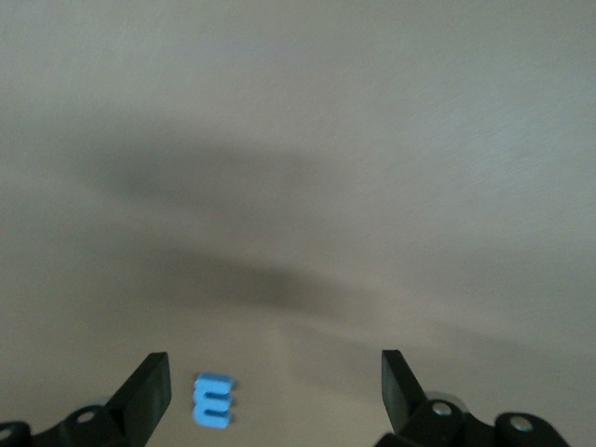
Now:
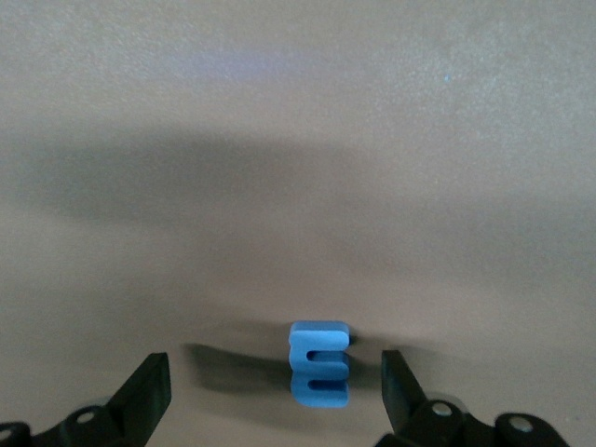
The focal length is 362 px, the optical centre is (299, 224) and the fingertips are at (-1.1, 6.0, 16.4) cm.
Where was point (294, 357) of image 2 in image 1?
[196, 395]
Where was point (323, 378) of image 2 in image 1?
[213, 410]
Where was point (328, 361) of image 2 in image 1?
[217, 399]
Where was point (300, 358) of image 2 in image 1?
[199, 396]
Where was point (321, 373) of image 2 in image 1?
[212, 407]
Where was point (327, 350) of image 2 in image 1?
[216, 393]
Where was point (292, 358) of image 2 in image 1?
[195, 395]
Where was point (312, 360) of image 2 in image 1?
[207, 397]
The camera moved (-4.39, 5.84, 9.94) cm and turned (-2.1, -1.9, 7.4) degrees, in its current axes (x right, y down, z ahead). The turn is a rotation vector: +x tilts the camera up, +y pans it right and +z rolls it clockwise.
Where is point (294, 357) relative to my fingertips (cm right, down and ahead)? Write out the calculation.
Match in image 1: (196, 395)
Lens distortion: small
Without the rotation = (196, 395) rotated by (2.1, 1.9, -7.4) degrees = (232, 389)
Disparity in x = 232 − 294 = -62 px
Pixels from centre = 232 − 299 = -67 px
Depth = (focal length × move right − pixels from centre × move ahead) / disparity = (362 × (-4.39) − (-67) × 9.94) / (-62) = (-1589.18 − (-665.98)) / (-62) = -923.2 / (-62) = 14.9 cm
Right of the camera = (x − centre x) × depth / focal length = (294 − 299) × 14.9 / 362 = -0.2 cm
Down from the camera = (y − centre y) × depth / focal length = (357 − 224) × 14.9 / 362 = 5.5 cm
From the fingertips = (right, down, depth) − fingertips = (-0.2, 5.5, 14.9) − (-1.1, 6.0, 16.4) = (0.9, -0.5, -1.5) cm
Between the fingers? yes
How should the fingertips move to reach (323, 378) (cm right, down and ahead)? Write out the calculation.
Match in image 1: (213, 410)
Lens distortion: small
Without the rotation = (213, 410) rotated by (2.1, 1.9, -7.4) degrees = (250, 401)
Disparity in x = 250 − 323 = -73 px
Pixels from centre = 250 − 299 = -49 px
Depth = (focal length × move right − pixels from centre × move ahead) / disparity = (362 × (-4.39) − (-49) × 9.94) / (-73) = (-1589.18 − (-487.06)) / (-73) = -1102.12 / (-73) = 15.1 cm
Right of the camera = (x − centre x) × depth / focal length = (323 − 299) × 15.1 / 362 = 1.0 cm
Down from the camera = (y − centre y) × depth / focal length = (378 − 224) × 15.1 / 362 = 6.4 cm
From the fingertips = (right, down, depth) − fingertips = (1.0, 6.4, 15.1) − (-1.1, 6.0, 16.4) = (2.1, 0.4, -1.3) cm
Between the fingers? maybe
